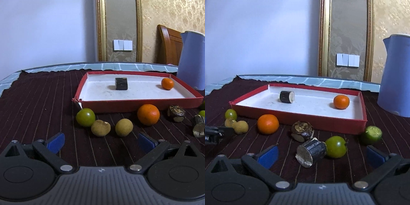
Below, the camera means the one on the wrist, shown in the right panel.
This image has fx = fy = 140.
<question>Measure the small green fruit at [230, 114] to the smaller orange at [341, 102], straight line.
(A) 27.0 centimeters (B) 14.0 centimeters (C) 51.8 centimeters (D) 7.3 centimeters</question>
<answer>(A)</answer>
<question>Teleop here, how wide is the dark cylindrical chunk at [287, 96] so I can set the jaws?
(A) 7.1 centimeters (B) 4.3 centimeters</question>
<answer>(B)</answer>
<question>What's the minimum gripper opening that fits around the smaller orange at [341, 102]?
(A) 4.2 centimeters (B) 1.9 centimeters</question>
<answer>(A)</answer>
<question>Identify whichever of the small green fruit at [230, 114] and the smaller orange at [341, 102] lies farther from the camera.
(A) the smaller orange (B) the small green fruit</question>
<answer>(A)</answer>
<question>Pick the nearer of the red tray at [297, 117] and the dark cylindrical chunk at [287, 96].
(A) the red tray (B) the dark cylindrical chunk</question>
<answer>(A)</answer>
